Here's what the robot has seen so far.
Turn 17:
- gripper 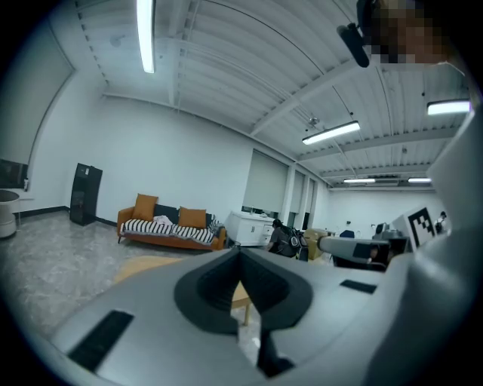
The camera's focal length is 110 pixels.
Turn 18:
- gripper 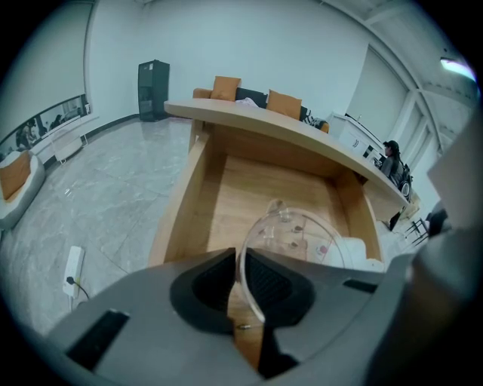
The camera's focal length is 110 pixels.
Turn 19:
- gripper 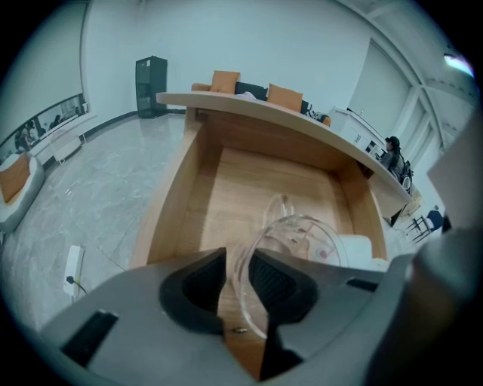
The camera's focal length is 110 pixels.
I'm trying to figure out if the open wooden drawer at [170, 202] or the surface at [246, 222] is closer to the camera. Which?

the open wooden drawer at [170, 202]

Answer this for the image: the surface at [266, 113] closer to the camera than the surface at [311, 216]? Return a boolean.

True

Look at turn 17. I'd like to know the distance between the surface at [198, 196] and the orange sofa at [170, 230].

0.94 m or so.

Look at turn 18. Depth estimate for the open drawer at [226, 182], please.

Looks like 0.20 m.

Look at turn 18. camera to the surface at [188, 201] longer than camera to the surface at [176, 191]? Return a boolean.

True

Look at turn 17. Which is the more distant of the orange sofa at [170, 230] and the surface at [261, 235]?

I'd go with the surface at [261, 235].

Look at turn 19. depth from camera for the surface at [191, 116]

Its depth is about 0.15 m.

